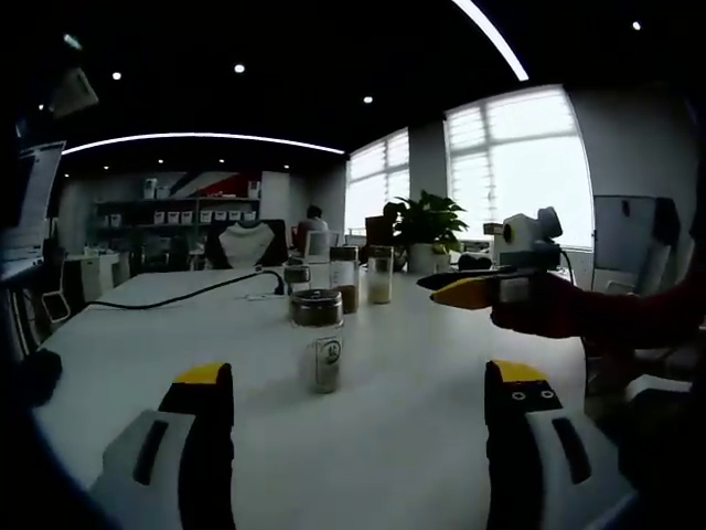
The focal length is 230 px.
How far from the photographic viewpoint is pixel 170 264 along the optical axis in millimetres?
3192

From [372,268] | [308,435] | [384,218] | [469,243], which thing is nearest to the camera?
[308,435]

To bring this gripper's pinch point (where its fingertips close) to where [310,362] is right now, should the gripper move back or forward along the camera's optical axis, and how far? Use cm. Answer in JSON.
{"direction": "forward", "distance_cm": 5.2}

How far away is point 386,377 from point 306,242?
2.46m

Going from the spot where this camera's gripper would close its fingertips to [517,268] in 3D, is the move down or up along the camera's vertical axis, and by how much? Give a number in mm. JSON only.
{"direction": "up", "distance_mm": 45}

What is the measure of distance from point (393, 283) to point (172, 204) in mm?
5037

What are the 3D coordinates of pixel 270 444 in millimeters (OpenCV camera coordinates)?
(-60, 120, 111)

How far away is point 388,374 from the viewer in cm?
21.6

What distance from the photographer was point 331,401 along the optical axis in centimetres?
17.0

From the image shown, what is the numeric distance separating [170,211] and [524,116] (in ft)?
19.60

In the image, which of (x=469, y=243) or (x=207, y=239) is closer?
(x=207, y=239)

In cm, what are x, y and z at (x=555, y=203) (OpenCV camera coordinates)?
(183.8, -57.3, 156.0)

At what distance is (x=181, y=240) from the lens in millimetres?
3630

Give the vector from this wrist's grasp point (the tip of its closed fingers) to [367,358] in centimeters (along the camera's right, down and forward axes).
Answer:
(1.1, 5.8, 12.8)

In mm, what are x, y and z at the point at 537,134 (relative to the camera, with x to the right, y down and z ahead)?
(1799, -1324, 1558)

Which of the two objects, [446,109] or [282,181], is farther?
[282,181]

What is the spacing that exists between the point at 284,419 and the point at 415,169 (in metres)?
3.26

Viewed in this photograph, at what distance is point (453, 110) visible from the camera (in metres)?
2.32

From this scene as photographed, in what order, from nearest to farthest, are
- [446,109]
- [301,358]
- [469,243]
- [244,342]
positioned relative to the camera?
1. [301,358]
2. [244,342]
3. [469,243]
4. [446,109]

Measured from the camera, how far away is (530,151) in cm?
168.6

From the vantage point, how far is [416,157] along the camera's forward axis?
2.93 meters

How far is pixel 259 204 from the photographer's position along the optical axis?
4609mm

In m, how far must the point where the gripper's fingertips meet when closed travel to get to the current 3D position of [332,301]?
0.06

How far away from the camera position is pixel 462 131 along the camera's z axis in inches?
91.32

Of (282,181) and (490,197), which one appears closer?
(490,197)

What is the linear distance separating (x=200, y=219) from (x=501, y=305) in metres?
5.13

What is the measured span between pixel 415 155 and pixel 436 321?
10.185 ft
